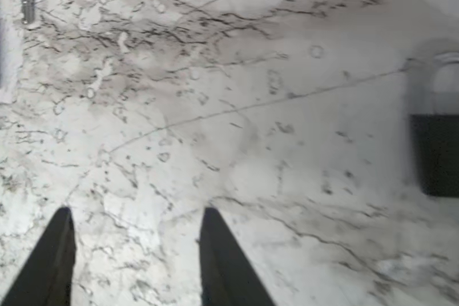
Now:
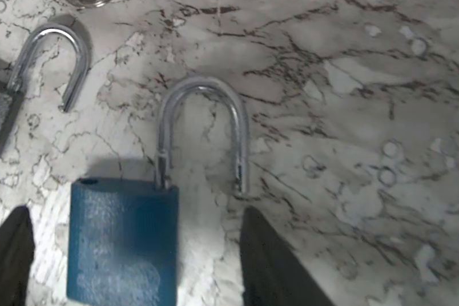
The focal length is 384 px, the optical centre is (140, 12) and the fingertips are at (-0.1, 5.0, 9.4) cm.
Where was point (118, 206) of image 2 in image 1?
out of view
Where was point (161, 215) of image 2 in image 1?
out of view
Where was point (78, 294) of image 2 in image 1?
out of view
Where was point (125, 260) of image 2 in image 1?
out of view
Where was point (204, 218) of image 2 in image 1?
[12, 46]
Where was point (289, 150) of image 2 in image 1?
out of view
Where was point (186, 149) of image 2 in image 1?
[3, 8]
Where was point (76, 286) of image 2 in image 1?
out of view
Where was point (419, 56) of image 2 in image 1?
out of view
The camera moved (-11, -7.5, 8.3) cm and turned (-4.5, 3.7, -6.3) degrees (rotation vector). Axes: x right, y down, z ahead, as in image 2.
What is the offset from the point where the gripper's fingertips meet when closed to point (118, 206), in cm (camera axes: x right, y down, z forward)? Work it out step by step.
In image 1: out of view, so can't triangulate
Estimated depth ≈ 12.6 cm
Right of the camera ≈ -0.7 cm
Down from the camera ≈ 6.0 cm
From the fingertips = (right, down, depth) - fingertips = (-0.7, 6.0, 12.6) - (-0.1, 5.0, 9.4) = (-0.6, 1.0, 3.2) cm
Between the fingers? no
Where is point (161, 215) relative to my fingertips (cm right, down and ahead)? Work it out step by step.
In image 1: out of view, so can't triangulate
Estimated depth ≈ 12.5 cm
Right of the camera ≈ 0.7 cm
Down from the camera ≈ 6.2 cm
From the fingertips = (right, down, depth) - fingertips = (0.7, 6.2, 12.5) - (-0.1, 5.0, 9.4) = (0.8, 1.2, 3.1) cm
Between the fingers? no
